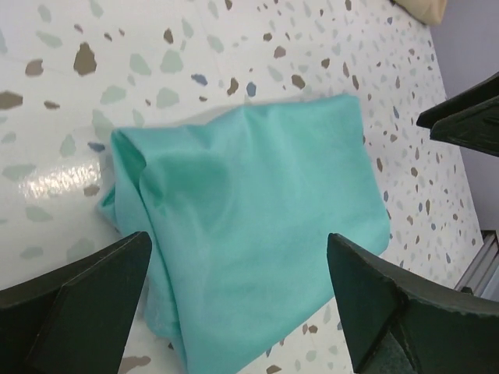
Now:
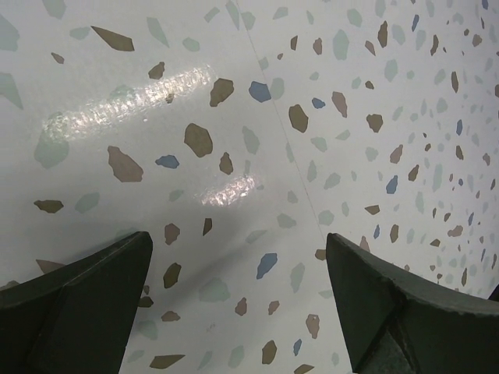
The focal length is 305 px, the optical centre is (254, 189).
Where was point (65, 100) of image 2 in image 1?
hidden
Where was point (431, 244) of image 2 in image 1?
hidden
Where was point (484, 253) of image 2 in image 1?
hidden
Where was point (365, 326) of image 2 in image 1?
on the gripper
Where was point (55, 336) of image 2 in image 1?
on the gripper
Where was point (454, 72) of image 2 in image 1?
[378, 158]
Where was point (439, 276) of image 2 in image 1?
hidden
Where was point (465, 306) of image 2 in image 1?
on the gripper
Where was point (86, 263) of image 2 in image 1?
on the gripper
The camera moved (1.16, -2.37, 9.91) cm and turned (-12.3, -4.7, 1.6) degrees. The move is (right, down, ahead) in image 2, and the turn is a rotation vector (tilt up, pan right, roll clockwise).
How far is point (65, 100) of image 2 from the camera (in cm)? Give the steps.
Same point in image 1: hidden, so can't triangulate
Depth by eye ~ 13.2 cm
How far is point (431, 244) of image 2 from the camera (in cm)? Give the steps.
Same point in image 1: hidden, so can't triangulate
Depth by eye ~ 29.4 cm
